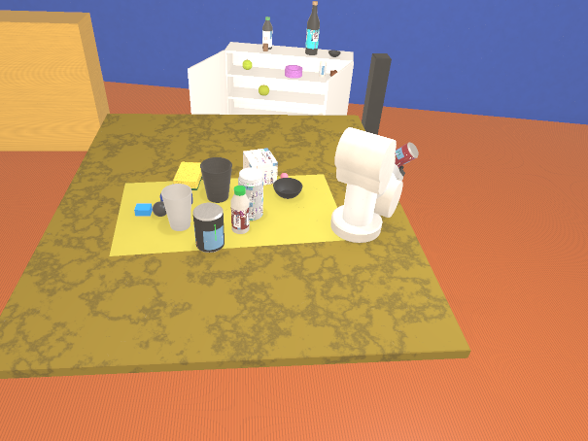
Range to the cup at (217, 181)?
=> Approximately 1.28m.
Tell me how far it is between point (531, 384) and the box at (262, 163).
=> Best guess: 1.49m.
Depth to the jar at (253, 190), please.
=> Close to 1.21m.
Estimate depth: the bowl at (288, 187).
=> 1.41m, roughly.
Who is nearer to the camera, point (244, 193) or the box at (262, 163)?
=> point (244, 193)
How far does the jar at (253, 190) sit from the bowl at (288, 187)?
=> Looks like 0.22m.
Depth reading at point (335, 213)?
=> Approximately 1.27m.
